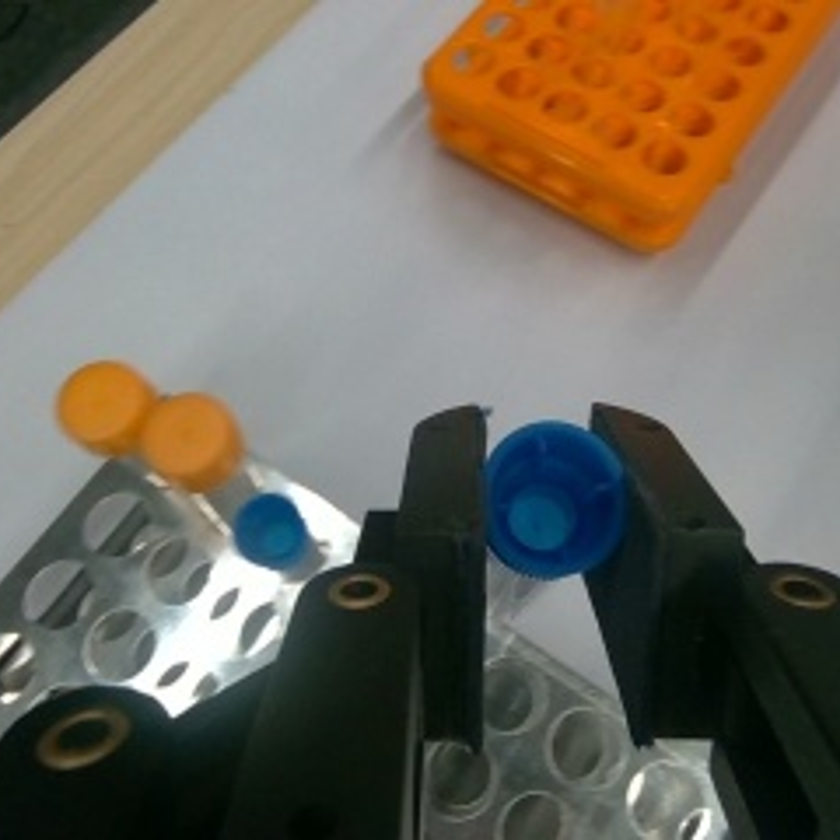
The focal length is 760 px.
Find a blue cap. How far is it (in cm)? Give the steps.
Pixel: (271, 526)
Endpoints: (271, 495), (271, 568)
Size in pixels = 568 - 495 = 73 px
Real size ≈ 1.6 cm
Depth = focal length * real size / size in pixels = 760 * 1.6 / 73 = 16.7 cm
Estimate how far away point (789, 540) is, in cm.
28.2
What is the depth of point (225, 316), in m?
0.32
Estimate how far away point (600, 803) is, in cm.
18.5
